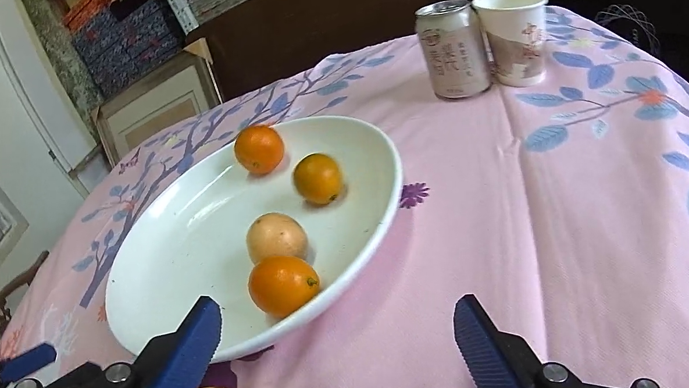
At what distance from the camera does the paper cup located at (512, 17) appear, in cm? 25.3cm.
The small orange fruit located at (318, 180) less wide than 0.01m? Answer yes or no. No.
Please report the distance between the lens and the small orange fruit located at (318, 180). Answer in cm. 26.1cm.
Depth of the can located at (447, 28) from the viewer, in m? 0.284m.
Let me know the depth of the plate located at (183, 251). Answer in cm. 29.7cm.
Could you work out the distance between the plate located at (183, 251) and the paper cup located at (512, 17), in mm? 356mm.
